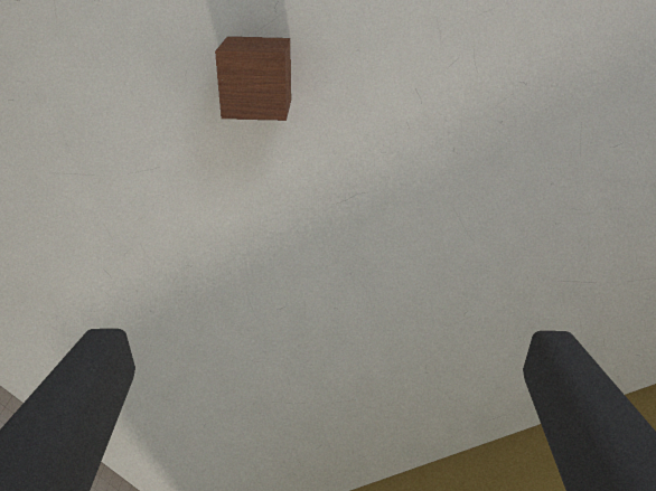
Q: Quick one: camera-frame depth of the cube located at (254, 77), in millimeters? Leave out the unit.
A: 318
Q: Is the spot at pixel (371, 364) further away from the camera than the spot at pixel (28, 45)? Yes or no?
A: Yes
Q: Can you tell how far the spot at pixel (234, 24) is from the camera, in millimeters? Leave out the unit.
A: 340
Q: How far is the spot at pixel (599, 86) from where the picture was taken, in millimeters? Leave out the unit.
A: 356
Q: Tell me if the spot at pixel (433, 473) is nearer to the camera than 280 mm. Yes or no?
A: No
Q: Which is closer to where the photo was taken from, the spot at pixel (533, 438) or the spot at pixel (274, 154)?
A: spot at pixel (274, 154)
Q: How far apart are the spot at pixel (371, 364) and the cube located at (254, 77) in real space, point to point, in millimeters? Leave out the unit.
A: 284
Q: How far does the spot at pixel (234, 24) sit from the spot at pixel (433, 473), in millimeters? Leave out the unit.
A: 555
